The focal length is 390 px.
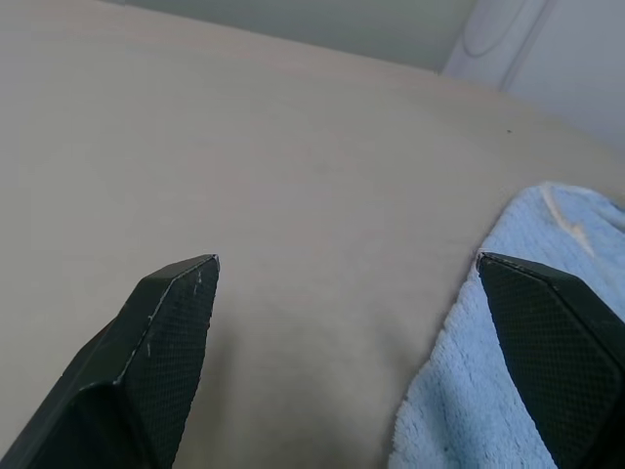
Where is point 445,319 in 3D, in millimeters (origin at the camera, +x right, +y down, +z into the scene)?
(63, 39, 181)

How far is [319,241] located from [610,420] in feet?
0.550

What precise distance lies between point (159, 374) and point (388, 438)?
99 millimetres

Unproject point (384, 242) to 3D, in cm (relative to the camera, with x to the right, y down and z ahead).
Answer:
(4.4, 0.4, 23.8)

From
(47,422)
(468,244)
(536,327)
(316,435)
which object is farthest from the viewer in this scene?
(468,244)

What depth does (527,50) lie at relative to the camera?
3.324ft

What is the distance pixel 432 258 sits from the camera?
0.238 m

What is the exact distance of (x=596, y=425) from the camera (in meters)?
0.061

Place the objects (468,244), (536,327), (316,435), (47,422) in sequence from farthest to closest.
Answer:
(468,244), (316,435), (536,327), (47,422)

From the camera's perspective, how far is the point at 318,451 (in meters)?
0.125

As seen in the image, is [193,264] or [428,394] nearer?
[193,264]

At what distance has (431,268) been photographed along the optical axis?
0.747 ft

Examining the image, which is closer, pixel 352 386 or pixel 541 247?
pixel 352 386

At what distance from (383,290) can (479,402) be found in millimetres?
69

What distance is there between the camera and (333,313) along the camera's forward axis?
0.178 m

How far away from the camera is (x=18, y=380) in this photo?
121 mm

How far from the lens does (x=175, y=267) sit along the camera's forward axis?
88 millimetres

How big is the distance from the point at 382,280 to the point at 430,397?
0.073 m

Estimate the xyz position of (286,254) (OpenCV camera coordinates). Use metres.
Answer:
(-0.013, 0.010, 0.204)

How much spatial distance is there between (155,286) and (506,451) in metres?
0.133

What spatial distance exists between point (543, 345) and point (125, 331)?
7.7 cm

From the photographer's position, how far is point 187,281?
8.2 cm

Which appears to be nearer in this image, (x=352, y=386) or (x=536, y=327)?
(x=536, y=327)
